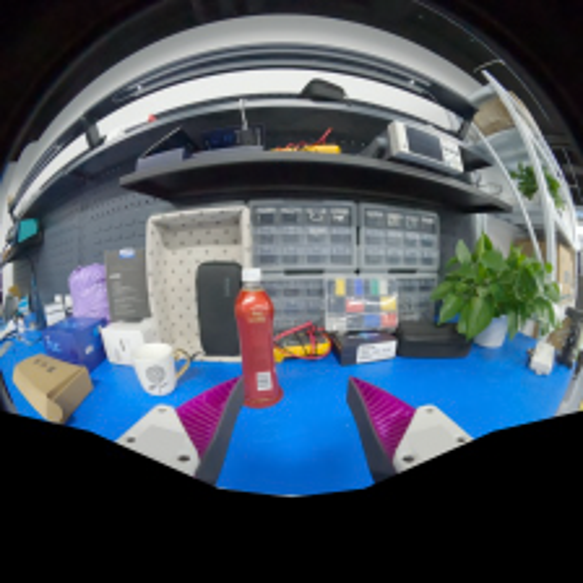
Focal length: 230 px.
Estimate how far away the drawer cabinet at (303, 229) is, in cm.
60.5
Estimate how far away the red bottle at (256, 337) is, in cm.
35.6
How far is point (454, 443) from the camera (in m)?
0.052
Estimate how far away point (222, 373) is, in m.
0.457
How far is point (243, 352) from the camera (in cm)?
34.3
